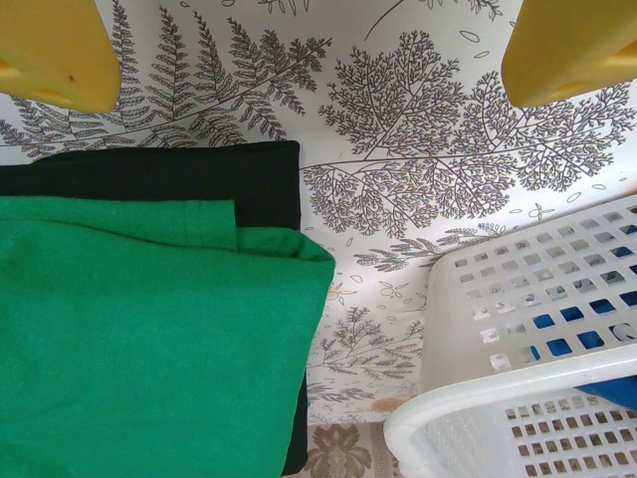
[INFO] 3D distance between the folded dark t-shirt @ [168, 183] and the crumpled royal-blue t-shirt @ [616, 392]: 27.8 cm
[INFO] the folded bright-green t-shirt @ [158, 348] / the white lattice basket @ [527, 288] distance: 16.7 cm
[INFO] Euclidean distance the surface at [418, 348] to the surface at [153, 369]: 20.1 cm
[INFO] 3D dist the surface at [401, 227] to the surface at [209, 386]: 12.9 cm
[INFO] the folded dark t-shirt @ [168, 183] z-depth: 17.7 cm
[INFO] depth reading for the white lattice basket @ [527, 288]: 17.9 cm
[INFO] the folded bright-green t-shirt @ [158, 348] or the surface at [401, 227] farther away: The surface at [401, 227]
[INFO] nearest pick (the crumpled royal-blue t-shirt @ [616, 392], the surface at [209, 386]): The surface at [209, 386]
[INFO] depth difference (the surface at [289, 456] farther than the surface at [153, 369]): 12.5 cm
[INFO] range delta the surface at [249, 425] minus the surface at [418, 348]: -10.4 cm
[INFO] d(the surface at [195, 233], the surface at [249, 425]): 10.6 cm
